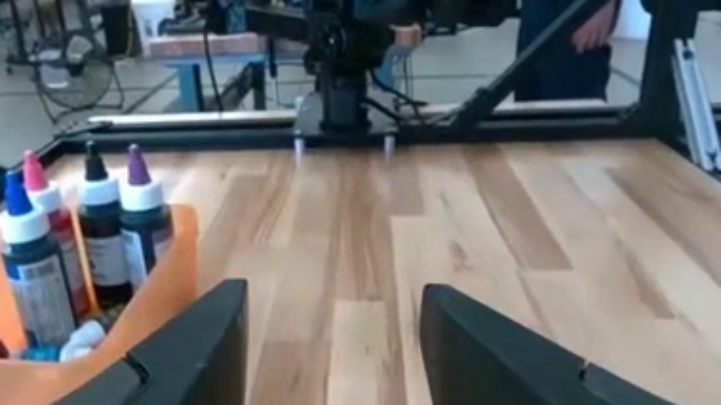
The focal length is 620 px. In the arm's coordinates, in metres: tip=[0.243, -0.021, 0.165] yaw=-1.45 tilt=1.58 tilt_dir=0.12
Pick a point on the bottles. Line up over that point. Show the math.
Bottles: pixel (107, 246)
Spot straight below the gripper: below the picture
Offset right in the picture ≈ -0.141 m
Offset up in the picture ≈ 0.287 m
Picture right, in the arm's axes = (cos(yaw), sin(yaw)) = (cos(-1.45), sin(-1.45)) = (0.121, -0.993)
Picture up, in the arm's axes = (-sin(yaw), cos(yaw)) = (0.993, 0.121)
Move = offset right * picture right + offset up * picture up = -0.141 * (0.121, -0.993) + 0.287 * (0.993, 0.121) = (0.268, 0.175) m
New position = tip + move = (0.243, -0.021) + (0.268, 0.175) = (0.511, 0.154) m
Distance to move = sqrt(0.268^2 + 0.175^2) = 0.320 m
Lined up before moving (within 0.02 m)? 0.320 >= 0.02, so no
